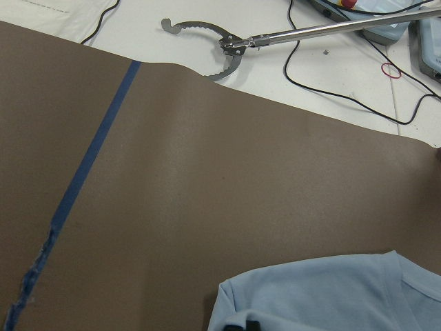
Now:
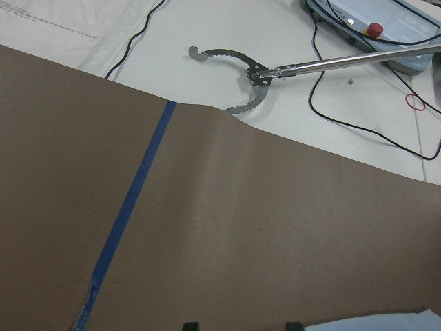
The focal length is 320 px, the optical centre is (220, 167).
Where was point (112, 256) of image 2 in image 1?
[72, 203]
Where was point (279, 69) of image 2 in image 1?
[252, 38]
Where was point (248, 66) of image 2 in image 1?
[221, 37]
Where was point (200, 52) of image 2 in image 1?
[172, 24]
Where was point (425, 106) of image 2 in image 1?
[401, 74]
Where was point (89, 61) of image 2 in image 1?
[60, 34]
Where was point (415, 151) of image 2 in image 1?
[390, 116]
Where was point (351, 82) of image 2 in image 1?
[326, 52]
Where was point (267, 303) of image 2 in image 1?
[230, 245]
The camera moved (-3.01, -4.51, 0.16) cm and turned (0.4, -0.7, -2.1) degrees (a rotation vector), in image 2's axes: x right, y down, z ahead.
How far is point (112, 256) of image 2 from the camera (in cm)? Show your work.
Match in image 1: (72, 203)
Lens distortion: small
Without the rotation = (72, 203) rotated by (-0.4, 0.7, 2.1) degrees = (75, 200)
Shift in y = 200 − 256 = -56 px
Pixels from centre = 200 − 167 = 33 px
Depth = (focal length × move down − pixels from centre × move ahead) / shift = (320 × (-4.51) − 33 × 0.16) / (-56) = (-1443.2 − 5.28) / (-56) = -1448.48 / (-56) = 25.9 cm
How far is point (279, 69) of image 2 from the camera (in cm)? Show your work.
Match in image 1: (252, 38)
Lens distortion: small
Without the rotation = (252, 38) rotated by (-0.4, 0.7, 2.1) degrees = (261, 42)
Shift in y = 42 − 69 = -27 px
Pixels from centre = 42 − 167 = -125 px
Depth = (focal length × move down − pixels from centre × move ahead) / shift = (320 × (-4.51) − (-125) × 0.16) / (-27) = (-1443.2 − (-20)) / (-27) = -1423.2 / (-27) = 52.7 cm
